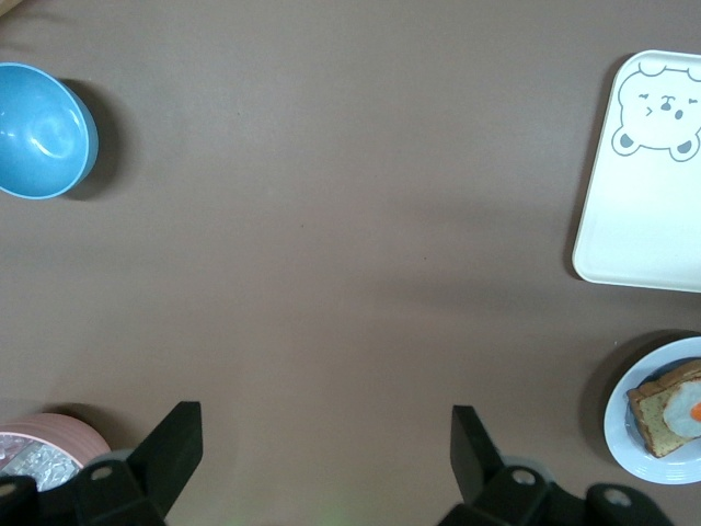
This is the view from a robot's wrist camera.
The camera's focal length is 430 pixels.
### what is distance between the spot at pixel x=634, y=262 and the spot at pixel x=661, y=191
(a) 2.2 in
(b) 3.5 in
(b) 3.5 in

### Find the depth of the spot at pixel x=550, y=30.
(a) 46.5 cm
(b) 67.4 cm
(a) 46.5 cm

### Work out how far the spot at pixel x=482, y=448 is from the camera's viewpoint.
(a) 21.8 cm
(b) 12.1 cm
(b) 12.1 cm

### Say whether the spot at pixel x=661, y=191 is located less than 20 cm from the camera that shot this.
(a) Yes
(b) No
(b) No

